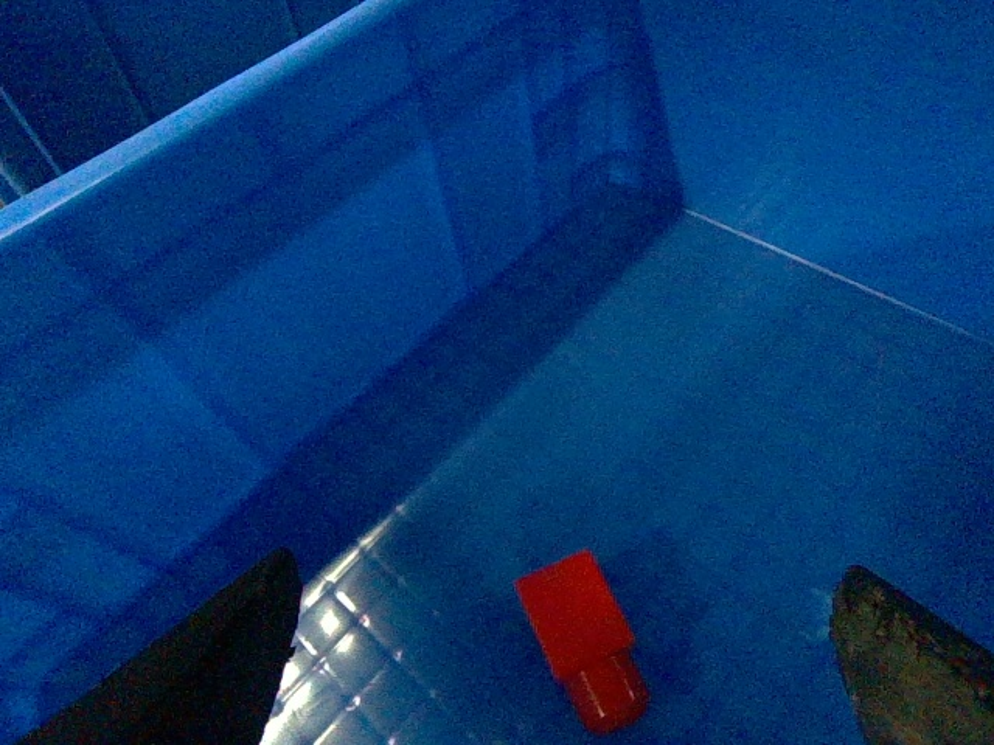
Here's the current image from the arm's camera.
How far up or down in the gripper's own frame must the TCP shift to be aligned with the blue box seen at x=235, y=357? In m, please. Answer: down by 0.043 metres
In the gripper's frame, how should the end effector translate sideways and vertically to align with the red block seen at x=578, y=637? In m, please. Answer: right by 0.015 metres / down by 0.110 metres
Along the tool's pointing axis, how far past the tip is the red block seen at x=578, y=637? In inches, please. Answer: 2.5 inches
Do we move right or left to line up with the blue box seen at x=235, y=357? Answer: left
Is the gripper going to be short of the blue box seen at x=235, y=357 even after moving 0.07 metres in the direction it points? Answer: yep
